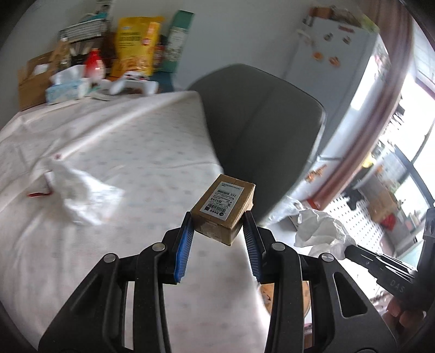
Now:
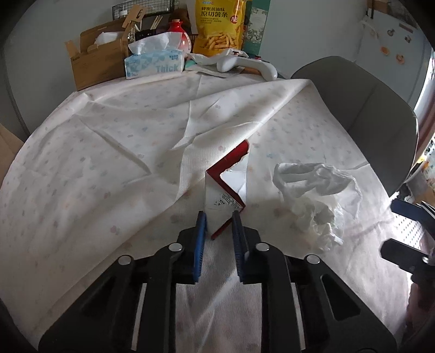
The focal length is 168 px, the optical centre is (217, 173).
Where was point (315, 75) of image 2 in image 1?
[207, 86]
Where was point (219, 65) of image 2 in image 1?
[110, 89]
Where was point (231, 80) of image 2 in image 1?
[111, 102]
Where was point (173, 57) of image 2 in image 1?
[74, 87]
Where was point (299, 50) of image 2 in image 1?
[221, 65]
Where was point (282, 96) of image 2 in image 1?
[130, 112]
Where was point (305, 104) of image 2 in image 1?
[165, 115]
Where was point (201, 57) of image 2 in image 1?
[105, 83]
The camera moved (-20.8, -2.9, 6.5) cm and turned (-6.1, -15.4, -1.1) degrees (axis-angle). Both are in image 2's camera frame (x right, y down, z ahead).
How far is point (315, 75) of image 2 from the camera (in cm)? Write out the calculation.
In image 1: (207, 86)
Lens distortion: too large to triangulate
Depth by eye ≈ 39.8 cm
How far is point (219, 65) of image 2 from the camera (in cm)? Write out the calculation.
In image 1: (110, 89)
Lens distortion: too large to triangulate
Depth by eye ≈ 34.8 cm
